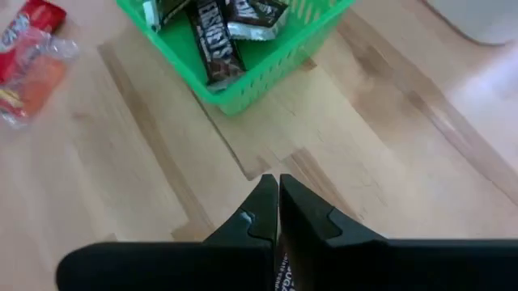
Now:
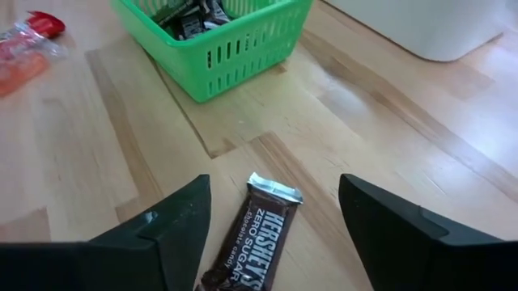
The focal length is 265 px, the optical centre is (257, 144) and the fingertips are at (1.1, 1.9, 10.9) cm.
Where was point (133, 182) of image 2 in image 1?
[182, 209]
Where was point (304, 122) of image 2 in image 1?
[336, 134]
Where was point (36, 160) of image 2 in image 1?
[89, 186]
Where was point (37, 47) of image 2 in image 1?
[47, 51]
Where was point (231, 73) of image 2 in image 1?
[262, 87]
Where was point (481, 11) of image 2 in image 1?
out of view
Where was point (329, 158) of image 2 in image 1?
[359, 176]
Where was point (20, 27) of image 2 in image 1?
[22, 26]
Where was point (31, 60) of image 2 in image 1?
[48, 69]
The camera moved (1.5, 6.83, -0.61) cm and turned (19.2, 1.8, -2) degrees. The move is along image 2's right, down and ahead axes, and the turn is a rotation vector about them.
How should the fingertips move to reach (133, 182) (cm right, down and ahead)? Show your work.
Same point in image 1: (182, 209)
Lens distortion: small
With the camera's turn undone = (182, 209) rotated by (-19.2, -1.8, 2) degrees = (156, 314)
Parallax in y = 314 - 182 = 132 px
Pixels from centre = 314 - 144 = 170 px
Depth = (focal length × move down - pixels from centre × move ahead) / parallax = (265 × 6.83 - 170 × (-0.61)) / 132 = (1809.95 - (-103.7)) / 132 = 1913.65 / 132 = 14.5 cm
Right of the camera = (x - centre x) × depth / focal length = (133 - 257) × 14.5 / 265 = -6.8 cm
Down from the camera = (y - centre y) × depth / focal length = (182 - 144) × 14.5 / 265 = 2.1 cm
Offset = (right, down, depth) - fingertips = (-6.8, 2.1, 14.5) - (1.1, 1.9, 10.9) = (-7.9, 0.2, 3.6) cm
Would closing now pinch that exact spot? no
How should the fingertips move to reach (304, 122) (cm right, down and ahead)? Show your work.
Same point in image 1: (336, 134)
Lens distortion: small
With the camera's turn undone = (336, 134) rotated by (-19.2, -1.8, 2) degrees = (329, 228)
Parallax in y = 228 - 122 = 106 px
Pixels from centre = 228 - 144 = 84 px
Depth = (focal length × move down - pixels from centre × move ahead) / parallax = (265 × 6.83 - 84 × (-0.61)) / 106 = (1809.95 - (-51.24)) / 106 = 1861.19 / 106 = 17.6 cm
Right of the camera = (x - centre x) × depth / focal length = (304 - 257) × 17.6 / 265 = 3.1 cm
Down from the camera = (y - centre y) × depth / focal length = (122 - 144) × 17.6 / 265 = -1.5 cm
Offset = (right, down, depth) - fingertips = (3.1, -1.5, 17.6) - (1.1, 1.9, 10.9) = (2.0, -3.4, 6.7) cm
Would closing now pinch that exact spot? no
